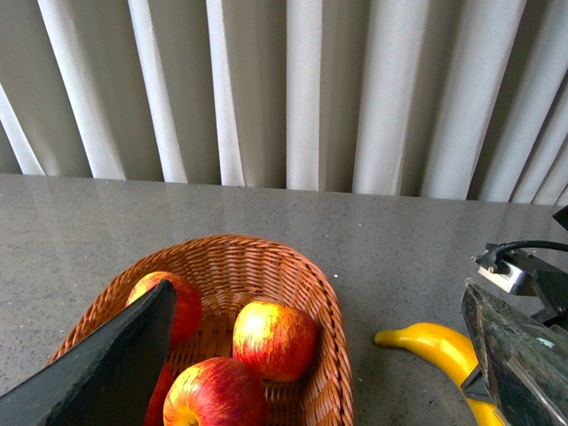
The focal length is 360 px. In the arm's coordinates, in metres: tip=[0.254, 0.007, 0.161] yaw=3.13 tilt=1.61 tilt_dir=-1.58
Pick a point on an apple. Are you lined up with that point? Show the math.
Apple: pixel (219, 392)
Spot straight below the gripper: below the picture
Offset right in the picture ≈ -0.049 m
Offset up in the picture ≈ 0.074 m
Picture right, in the arm's axes = (cos(yaw), sin(yaw)) = (cos(3.13), sin(3.13)) = (-1.000, 0.012)
Picture up, in the arm's axes = (-sin(yaw), cos(yaw)) = (-0.012, -1.000)
Move = offset right × picture right + offset up × picture up = -0.049 × (-1.000, 0.012) + 0.074 × (-0.012, -1.000) = (0.048, -0.075) m
Target = tip + move = (0.254, 0.007) + (0.048, -0.075) = (0.302, -0.068) m
Distance to move = √(0.048² + (-0.075)²) = 0.089 m
Lined up (within 0.02 m)? 0.089 ≥ 0.02, so no
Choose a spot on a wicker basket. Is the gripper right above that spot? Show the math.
Wicker basket: pixel (235, 270)
Spot straight below the gripper: below the picture
Offset right in the picture ≈ -0.063 m
Offset up in the picture ≈ 0.270 m
Picture right, in the arm's axes = (cos(yaw), sin(yaw)) = (cos(3.13), sin(3.13)) = (-1.000, 0.012)
Picture up, in the arm's axes = (-sin(yaw), cos(yaw)) = (-0.012, -1.000)
Move = offset right × picture right + offset up × picture up = -0.063 × (-1.000, 0.012) + 0.270 × (-0.012, -1.000) = (0.060, -0.271) m
Target = tip + move = (0.254, 0.007) + (0.060, -0.271) = (0.314, -0.264) m
Distance to move = √(0.060² + (-0.271)²) = 0.278 m
Lined up (within 0.02 m)? 0.278 ≥ 0.02, so no
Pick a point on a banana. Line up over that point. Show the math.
Banana: pixel (435, 342)
Spot straight below the gripper: below the picture
Offset right in the picture ≈ 0.148 m
Offset up in the picture ≈ 0.175 m
Picture right, in the arm's axes = (cos(yaw), sin(yaw)) = (cos(3.13), sin(3.13)) = (-1.000, 0.012)
Picture up, in the arm's axes = (-sin(yaw), cos(yaw)) = (-0.012, -1.000)
Move = offset right × picture right + offset up × picture up = 0.148 × (-1.000, 0.012) + 0.175 × (-0.012, -1.000) = (-0.150, -0.173) m
Target = tip + move = (0.254, 0.007) + (-0.150, -0.173) = (0.104, -0.166) m
Distance to move = √((-0.150)² + (-0.173)²) = 0.229 m
Lined up before moving (within 0.02 m)? 0.229 ≥ 0.02, so no
